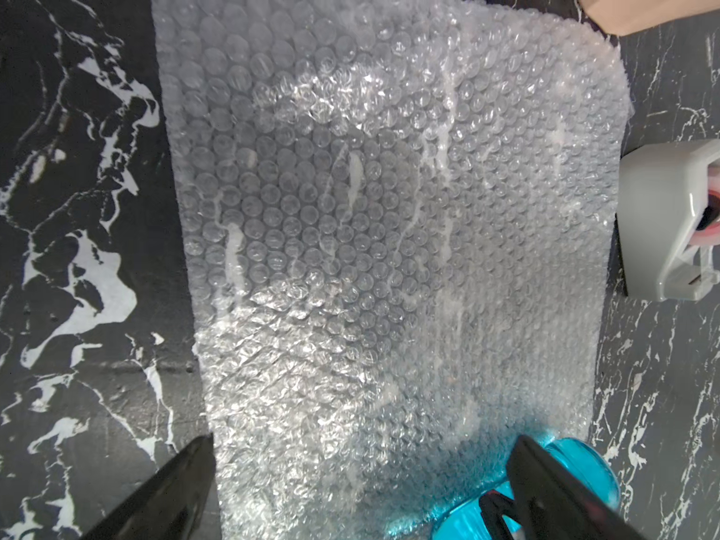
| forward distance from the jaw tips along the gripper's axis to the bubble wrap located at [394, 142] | 4.9 in. |
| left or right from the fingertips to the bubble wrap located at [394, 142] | Right. |
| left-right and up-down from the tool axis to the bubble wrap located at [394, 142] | Right by 0.7 in, up by 2.8 in. |
